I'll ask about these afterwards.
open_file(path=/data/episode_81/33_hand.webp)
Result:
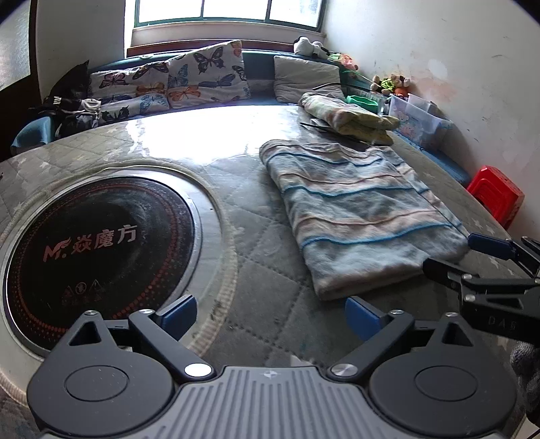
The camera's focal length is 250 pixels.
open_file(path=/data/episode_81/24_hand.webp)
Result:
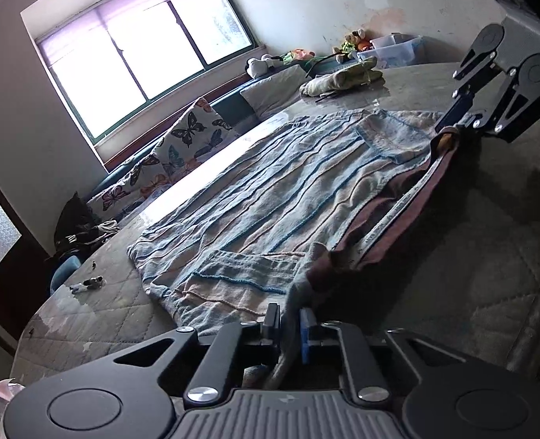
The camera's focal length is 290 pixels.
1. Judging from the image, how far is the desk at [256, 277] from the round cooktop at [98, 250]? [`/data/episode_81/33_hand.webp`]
Best guess: 6.1 inches.
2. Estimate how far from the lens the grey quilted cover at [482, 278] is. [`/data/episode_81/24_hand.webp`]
About 5.4 inches.
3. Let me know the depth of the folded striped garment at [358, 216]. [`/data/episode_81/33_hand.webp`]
That's 9.3 inches.
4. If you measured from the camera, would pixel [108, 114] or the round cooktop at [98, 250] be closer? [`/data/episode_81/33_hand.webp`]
The round cooktop at [98, 250] is closer.
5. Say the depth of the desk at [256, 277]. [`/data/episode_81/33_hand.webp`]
Roughly 7.8 inches from the viewpoint.
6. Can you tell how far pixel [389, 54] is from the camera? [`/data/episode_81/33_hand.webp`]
Depth: 61.4 inches.
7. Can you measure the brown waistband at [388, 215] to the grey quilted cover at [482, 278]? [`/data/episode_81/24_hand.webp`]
About 3.0 inches apart.
